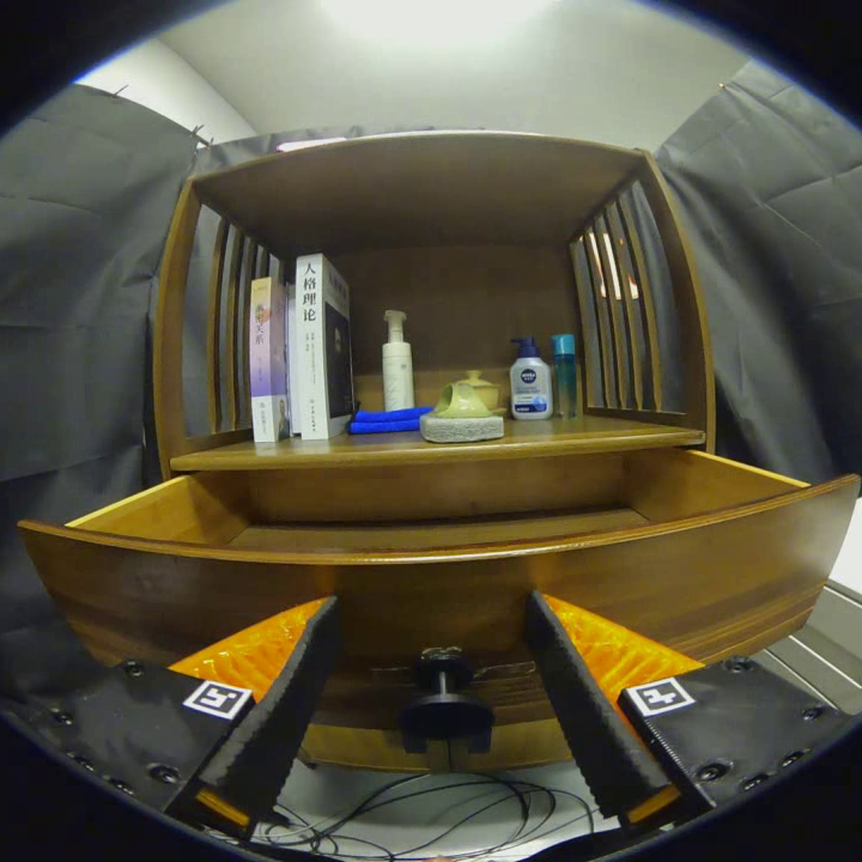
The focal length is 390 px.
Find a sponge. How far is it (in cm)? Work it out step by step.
Pixel: (443, 429)
Endpoints: (419, 428), (503, 428)
Apparent size = 503 - 419 = 84 px
Physical size ≈ 7.6 cm
Distance = focal length * physical size / apparent size = 390 * 7.6 / 84 = 35.3 cm
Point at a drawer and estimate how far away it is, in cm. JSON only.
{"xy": [666, 536], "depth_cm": 13.6}
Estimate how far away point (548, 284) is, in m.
0.635
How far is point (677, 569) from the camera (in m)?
0.138
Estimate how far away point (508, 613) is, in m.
0.137
